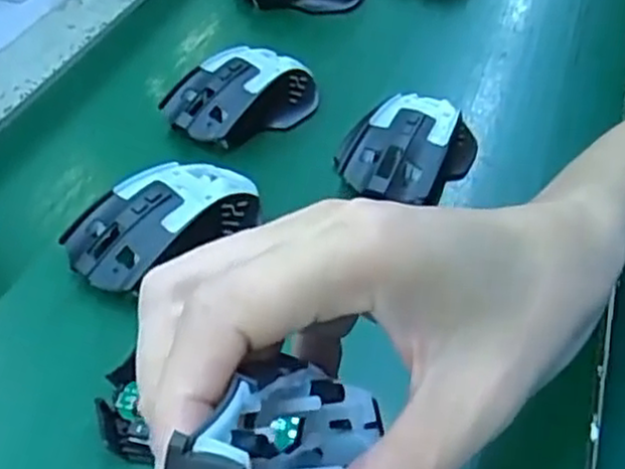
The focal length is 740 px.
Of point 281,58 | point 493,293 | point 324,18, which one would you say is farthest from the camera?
point 324,18

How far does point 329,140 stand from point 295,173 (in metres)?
0.043

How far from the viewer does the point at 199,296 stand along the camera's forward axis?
0.156 metres

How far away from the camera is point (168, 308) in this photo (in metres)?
0.173

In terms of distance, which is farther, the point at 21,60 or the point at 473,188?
the point at 21,60

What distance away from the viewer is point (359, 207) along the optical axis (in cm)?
17.0

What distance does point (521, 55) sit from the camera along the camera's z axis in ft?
1.940

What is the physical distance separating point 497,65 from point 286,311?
47.3 cm

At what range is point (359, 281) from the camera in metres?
0.161

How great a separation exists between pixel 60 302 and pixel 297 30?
31.2 centimetres

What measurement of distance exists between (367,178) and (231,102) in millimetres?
105

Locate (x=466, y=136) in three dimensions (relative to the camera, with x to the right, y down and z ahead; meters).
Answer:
(0.105, -0.067, 0.501)

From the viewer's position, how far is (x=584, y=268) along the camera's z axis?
19.3cm

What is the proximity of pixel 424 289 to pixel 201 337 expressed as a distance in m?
0.050

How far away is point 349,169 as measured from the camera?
46.5cm

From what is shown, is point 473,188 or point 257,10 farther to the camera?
point 257,10

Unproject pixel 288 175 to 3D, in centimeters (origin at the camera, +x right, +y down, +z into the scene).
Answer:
(-1.6, -3.8, 48.0)

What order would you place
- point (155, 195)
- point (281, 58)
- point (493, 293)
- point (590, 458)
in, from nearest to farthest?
point (493, 293), point (590, 458), point (155, 195), point (281, 58)

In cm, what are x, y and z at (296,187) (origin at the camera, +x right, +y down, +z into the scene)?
(-1.0, -3.0, 46.9)

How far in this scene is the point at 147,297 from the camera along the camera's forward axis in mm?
176

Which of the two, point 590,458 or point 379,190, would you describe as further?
point 379,190

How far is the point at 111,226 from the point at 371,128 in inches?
6.72

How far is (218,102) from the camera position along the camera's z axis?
486 millimetres
